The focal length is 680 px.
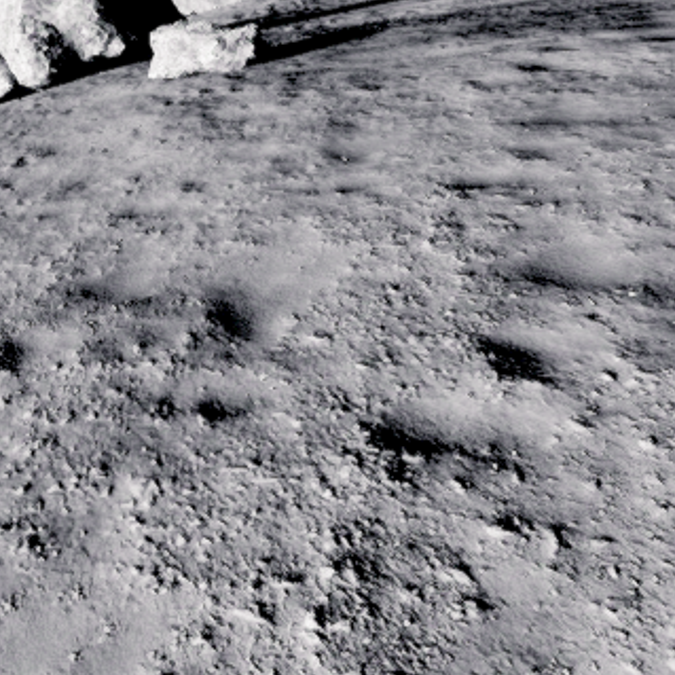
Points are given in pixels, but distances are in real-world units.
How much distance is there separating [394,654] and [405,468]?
1.22m

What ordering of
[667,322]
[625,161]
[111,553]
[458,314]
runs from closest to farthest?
[111,553] < [667,322] < [458,314] < [625,161]

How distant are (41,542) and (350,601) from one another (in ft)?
6.14

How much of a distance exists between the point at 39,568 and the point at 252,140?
8.29m

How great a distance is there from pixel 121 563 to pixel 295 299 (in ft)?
9.73

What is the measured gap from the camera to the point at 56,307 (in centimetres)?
643

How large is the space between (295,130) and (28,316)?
574cm

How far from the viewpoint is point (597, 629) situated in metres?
2.85

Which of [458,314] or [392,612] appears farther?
[458,314]

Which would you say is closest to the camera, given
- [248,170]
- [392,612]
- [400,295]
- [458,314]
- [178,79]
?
[392,612]

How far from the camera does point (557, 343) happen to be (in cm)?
475

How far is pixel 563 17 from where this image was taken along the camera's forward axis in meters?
15.1

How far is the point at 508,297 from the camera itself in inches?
211

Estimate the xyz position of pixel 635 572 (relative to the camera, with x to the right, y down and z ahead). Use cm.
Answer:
(136, 109, 308)

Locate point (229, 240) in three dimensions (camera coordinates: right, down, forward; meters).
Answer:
(-1.15, -0.96, 7.25)

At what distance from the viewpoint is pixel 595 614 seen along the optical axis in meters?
2.91

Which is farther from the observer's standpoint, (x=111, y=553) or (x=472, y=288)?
(x=472, y=288)

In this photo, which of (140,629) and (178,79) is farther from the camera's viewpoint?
(178,79)

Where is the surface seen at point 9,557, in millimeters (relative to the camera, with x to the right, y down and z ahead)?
(-1881, 1260, 3593)

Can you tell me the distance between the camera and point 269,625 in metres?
3.03

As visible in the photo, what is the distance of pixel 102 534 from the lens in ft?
12.0

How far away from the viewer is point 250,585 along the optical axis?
3246 mm

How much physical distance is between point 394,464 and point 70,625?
1.96m
